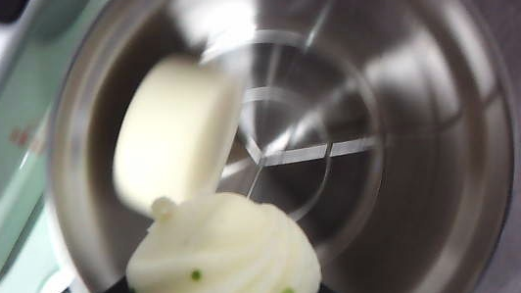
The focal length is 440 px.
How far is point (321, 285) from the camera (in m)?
0.110
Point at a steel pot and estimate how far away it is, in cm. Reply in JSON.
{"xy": [443, 73], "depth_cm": 16.4}
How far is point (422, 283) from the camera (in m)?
0.169
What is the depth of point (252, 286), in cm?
9.5
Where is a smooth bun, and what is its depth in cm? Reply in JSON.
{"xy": [175, 130], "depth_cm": 15.7}
